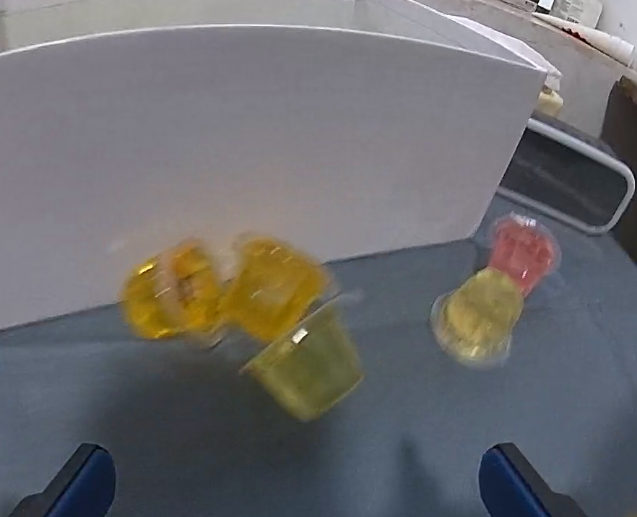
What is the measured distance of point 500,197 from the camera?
0.33m

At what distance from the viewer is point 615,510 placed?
14.8 cm

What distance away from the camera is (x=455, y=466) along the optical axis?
158 mm

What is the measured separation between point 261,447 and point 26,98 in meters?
0.14

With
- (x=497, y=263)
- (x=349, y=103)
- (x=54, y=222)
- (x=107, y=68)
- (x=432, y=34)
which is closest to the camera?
(x=107, y=68)

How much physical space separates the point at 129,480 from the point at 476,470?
134 mm

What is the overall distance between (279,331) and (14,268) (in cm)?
11.1

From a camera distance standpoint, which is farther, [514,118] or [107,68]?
[514,118]

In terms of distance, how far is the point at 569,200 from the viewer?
31.5 centimetres

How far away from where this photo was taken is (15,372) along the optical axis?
14.9 centimetres

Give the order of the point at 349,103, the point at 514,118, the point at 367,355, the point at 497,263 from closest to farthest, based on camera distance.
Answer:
the point at 349,103
the point at 367,355
the point at 514,118
the point at 497,263

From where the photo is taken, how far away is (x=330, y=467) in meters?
0.15

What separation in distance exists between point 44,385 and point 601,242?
1.297 ft

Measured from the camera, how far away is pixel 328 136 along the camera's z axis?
6.86 inches

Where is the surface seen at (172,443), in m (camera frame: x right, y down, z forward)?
(-0.053, 0.066, 0.144)

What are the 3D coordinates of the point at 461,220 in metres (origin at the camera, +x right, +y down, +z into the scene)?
(0.085, -0.024, 0.256)

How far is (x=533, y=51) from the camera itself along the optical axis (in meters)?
0.33

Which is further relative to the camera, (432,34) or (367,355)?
(432,34)

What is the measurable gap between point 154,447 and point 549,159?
1.050 feet

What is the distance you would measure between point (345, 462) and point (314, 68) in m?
0.14

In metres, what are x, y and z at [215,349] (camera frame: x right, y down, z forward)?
(-0.043, 0.037, 0.178)

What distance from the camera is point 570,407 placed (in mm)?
189

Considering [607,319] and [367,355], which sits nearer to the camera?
[367,355]
